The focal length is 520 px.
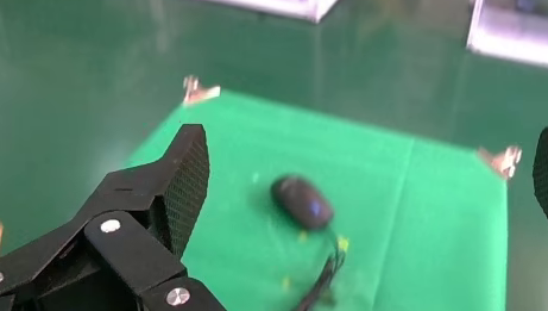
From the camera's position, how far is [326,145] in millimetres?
826

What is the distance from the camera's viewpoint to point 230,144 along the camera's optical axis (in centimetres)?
83.1

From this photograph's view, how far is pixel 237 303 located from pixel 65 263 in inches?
21.22

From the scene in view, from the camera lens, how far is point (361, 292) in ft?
2.068

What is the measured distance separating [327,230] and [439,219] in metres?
0.158

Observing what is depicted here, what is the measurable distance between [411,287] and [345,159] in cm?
23.8

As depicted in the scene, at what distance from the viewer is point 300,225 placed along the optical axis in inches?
27.80

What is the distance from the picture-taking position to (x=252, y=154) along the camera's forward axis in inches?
32.07

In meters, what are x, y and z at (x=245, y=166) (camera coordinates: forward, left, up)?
(0.798, 0.040, -0.015)

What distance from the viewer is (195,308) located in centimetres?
8.8

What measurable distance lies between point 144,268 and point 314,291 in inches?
21.59

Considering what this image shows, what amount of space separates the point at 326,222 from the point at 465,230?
0.192 m

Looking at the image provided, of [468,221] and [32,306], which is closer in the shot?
[32,306]

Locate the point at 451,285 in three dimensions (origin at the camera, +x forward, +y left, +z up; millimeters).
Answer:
(632, -220, -161)

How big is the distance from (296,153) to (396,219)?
19.3 cm

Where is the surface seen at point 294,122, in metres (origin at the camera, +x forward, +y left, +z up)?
(0.871, -0.036, 0.057)

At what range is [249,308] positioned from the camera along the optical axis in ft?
2.041

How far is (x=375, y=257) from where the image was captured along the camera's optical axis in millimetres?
666

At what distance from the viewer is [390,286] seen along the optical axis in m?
0.634
